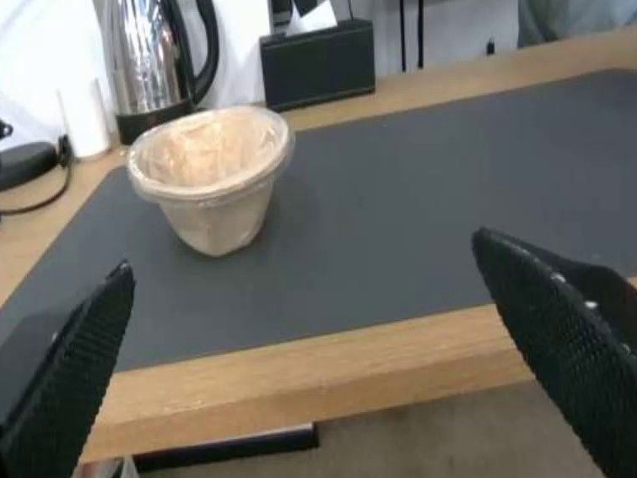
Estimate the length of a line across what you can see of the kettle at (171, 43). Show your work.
Real size ≈ 20.0 cm
Endpoints: (103, 52), (218, 37)
Size in pixels = √((218 − 103)² + (52 − 37)²) = 116 px
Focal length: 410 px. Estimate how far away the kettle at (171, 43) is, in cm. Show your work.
Distance = focal length × real size ÷ size in pixels = 410 × 20.0 ÷ 116 = 70.7 cm
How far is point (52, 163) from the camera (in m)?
0.708
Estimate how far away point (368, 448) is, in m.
1.184
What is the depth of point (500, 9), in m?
2.679
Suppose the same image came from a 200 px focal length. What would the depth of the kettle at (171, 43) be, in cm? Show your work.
Distance = focal length × real size ÷ size in pixels = 200 × 20.0 ÷ 116 = 34.5 cm
